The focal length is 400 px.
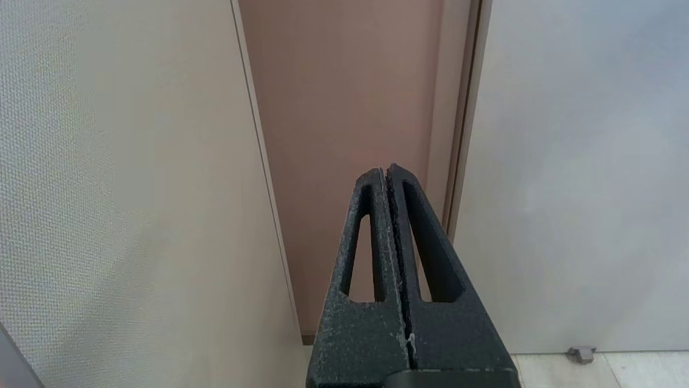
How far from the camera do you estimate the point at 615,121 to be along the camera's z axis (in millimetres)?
528

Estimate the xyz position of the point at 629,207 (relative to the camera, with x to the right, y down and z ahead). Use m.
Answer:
(0.446, 0.021, 0.606)

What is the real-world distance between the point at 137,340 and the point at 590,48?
561 millimetres

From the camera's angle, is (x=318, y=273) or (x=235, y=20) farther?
(x=318, y=273)

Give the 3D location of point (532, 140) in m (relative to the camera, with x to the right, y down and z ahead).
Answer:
(0.265, -0.075, 0.552)

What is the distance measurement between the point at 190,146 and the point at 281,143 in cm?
31.8

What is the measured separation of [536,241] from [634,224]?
15.1 cm

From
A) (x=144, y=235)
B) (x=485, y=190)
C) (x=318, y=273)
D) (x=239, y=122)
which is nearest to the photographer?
(x=144, y=235)

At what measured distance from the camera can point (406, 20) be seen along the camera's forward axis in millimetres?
514

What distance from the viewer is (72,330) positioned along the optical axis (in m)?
0.197

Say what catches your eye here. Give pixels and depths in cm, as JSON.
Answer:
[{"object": "pink-brown wall panel", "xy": [349, 95], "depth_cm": 58.0}, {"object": "textured beige partition", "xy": [99, 187], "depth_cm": 22.0}]

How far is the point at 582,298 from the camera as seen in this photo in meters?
0.733

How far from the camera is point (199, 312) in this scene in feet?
1.095

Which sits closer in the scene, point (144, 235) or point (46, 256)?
point (46, 256)

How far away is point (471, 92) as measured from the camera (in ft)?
1.782

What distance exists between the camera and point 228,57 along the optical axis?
0.424 m

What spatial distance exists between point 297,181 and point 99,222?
462mm

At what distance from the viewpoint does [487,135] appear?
1.814ft
